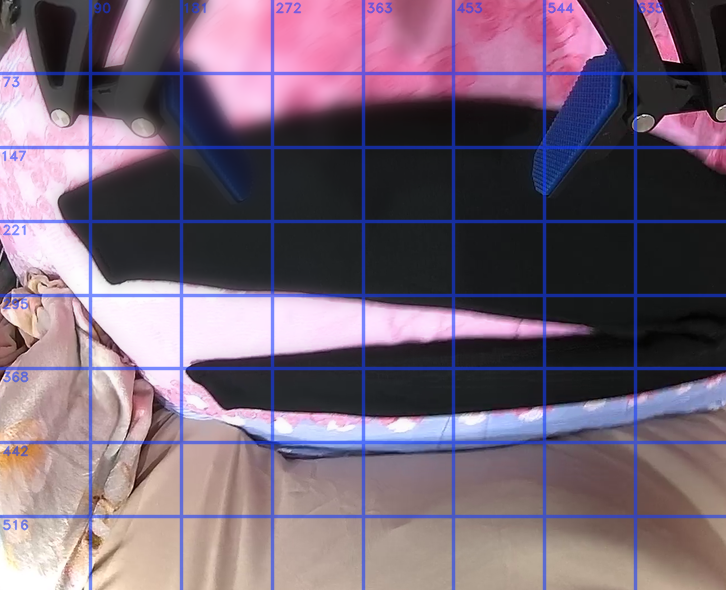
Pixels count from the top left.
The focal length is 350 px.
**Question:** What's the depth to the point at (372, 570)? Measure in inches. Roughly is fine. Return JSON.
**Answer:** {"result_in": 13}

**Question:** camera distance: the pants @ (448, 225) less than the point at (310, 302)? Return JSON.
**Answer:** {"result": true}

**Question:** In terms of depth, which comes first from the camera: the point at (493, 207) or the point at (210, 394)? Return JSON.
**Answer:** {"result": "point at (493, 207)"}

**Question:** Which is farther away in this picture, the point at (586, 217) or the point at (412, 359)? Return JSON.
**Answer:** {"result": "point at (412, 359)"}

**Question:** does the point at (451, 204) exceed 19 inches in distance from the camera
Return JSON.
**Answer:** {"result": false}

